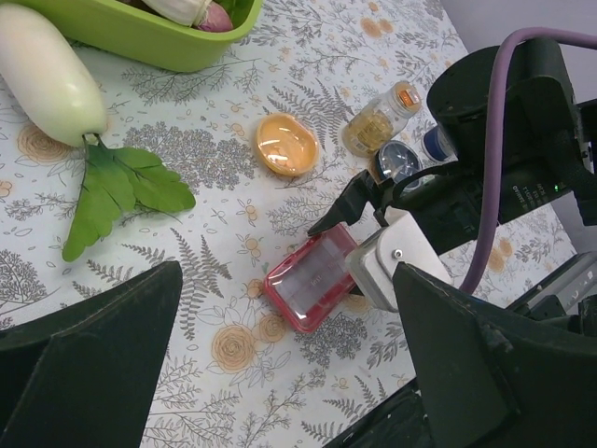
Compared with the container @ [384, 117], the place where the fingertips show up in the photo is lower.
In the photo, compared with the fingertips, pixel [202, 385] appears lower.
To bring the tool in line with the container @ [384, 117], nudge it right.
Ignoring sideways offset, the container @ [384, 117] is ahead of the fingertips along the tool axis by 11 inches.
